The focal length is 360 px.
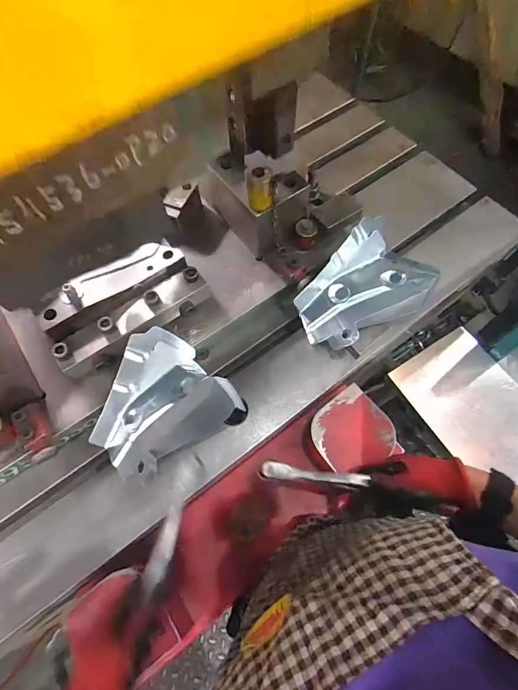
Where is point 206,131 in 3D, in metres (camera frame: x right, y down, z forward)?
(-0.053, -0.216, 0.366)

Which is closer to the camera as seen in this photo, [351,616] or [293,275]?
[351,616]

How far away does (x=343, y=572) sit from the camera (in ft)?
0.837

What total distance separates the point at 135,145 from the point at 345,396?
0.443 m

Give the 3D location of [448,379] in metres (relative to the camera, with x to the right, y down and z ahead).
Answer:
(0.445, 0.081, 0.846)

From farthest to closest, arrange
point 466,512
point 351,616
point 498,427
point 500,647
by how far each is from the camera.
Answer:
point 498,427 > point 466,512 > point 351,616 > point 500,647

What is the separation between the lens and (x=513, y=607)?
18.9cm

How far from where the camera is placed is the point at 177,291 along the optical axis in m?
0.587

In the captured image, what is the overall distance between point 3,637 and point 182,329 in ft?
1.646

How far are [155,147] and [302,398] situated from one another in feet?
1.363

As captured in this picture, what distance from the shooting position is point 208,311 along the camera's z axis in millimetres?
613

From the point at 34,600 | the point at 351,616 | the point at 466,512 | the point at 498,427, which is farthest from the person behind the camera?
the point at 498,427

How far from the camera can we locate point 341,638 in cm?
22.1

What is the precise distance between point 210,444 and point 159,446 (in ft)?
0.302

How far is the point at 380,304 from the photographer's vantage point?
57.6 centimetres

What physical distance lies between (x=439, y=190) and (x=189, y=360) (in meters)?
0.696

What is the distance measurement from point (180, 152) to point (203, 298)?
0.266 metres

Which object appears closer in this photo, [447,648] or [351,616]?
[447,648]

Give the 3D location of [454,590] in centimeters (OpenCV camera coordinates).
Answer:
(11.6, 14.5, 21.3)

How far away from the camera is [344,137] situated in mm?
875

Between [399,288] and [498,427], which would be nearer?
[399,288]

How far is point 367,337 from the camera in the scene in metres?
0.614

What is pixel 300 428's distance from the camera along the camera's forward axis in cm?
61.1
